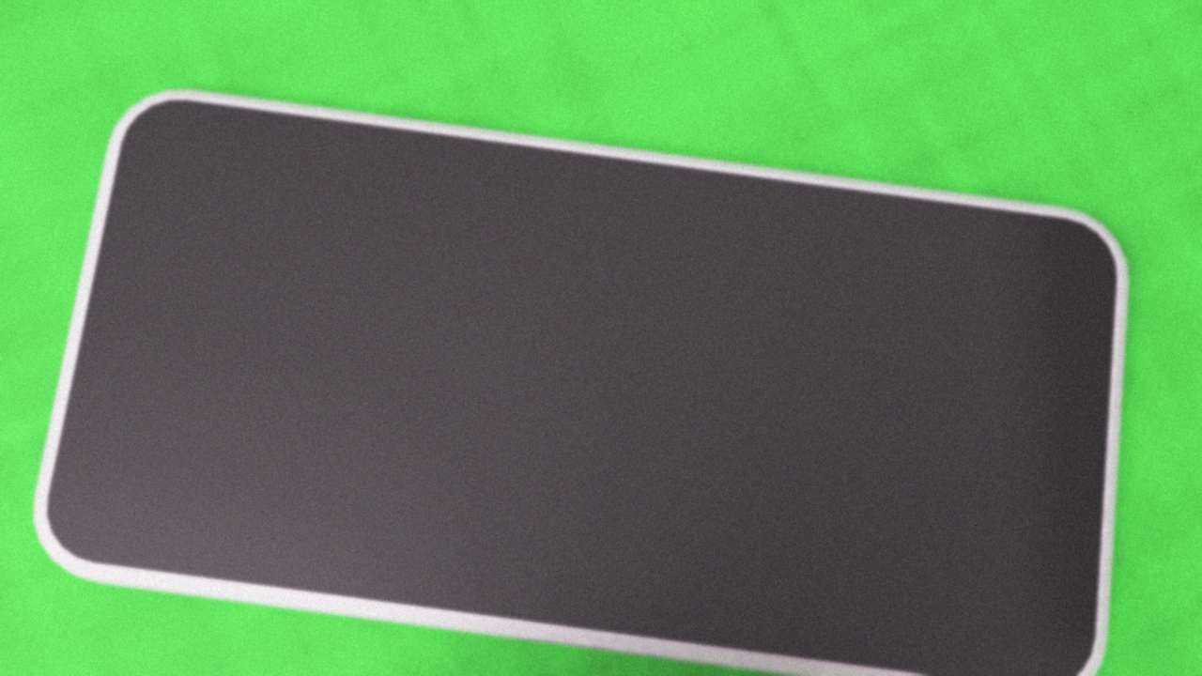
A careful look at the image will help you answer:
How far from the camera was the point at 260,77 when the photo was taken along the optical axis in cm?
28.8

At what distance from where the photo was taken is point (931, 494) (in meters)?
0.27

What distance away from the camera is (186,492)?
263 millimetres

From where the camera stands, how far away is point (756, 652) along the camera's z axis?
0.26 m

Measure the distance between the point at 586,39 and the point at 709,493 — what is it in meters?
0.08

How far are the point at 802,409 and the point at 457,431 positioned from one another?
2.00 inches

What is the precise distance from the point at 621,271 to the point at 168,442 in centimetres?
7.1

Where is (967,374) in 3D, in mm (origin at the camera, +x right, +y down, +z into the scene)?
(55, 5, 272)

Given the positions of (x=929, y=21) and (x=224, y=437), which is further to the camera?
(x=929, y=21)

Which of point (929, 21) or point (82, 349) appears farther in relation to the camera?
point (929, 21)

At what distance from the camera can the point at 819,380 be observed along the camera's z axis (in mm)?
271

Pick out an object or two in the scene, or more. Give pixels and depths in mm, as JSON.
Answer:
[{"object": "phone", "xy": [590, 396], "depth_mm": 269}]

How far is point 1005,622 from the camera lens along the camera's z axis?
0.863 ft

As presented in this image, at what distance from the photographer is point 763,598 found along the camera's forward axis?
263 mm

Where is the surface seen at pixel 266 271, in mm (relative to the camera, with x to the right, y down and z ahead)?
(-50, -10, 272)

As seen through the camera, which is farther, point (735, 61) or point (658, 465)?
point (735, 61)

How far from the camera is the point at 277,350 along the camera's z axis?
26.9 cm

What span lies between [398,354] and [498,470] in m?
0.02
